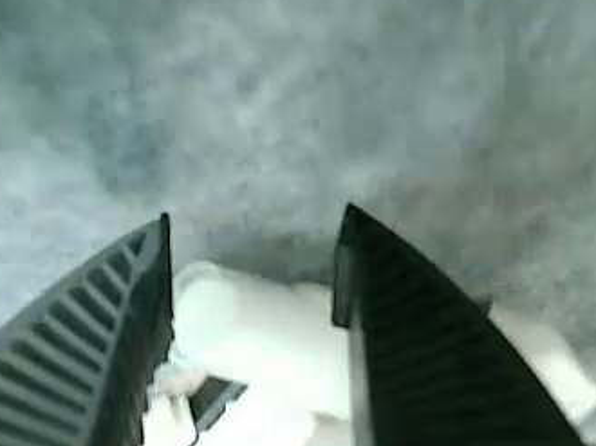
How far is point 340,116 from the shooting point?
0.119 metres

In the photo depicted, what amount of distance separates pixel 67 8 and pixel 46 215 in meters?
0.039

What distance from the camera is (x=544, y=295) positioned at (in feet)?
0.601

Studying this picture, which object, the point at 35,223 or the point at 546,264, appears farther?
the point at 546,264

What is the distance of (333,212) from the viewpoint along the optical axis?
138 mm

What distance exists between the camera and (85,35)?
0.095m

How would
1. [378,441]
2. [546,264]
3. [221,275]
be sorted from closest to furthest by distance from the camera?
[378,441]
[221,275]
[546,264]

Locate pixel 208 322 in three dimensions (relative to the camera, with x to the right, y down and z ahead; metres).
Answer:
(-0.015, 0.017, 0.140)

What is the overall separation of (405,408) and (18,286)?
0.071m

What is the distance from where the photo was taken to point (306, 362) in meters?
0.150

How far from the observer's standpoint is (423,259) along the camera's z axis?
0.119 m

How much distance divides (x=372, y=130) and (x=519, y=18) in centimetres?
2.6

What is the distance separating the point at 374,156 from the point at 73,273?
4.9 cm

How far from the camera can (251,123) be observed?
11.5cm

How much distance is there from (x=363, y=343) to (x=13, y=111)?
0.174 feet

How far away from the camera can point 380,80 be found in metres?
0.115

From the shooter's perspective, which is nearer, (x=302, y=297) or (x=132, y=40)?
(x=132, y=40)

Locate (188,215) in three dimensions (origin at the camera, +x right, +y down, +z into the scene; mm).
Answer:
(-17, -1, 129)

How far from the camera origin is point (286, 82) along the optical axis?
110mm

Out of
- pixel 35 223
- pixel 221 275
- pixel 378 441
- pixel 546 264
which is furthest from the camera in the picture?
pixel 546 264

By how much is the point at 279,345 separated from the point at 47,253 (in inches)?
1.73

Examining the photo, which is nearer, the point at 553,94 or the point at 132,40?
the point at 132,40

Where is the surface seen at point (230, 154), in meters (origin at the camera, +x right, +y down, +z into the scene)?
(-0.010, -0.010, 0.120)
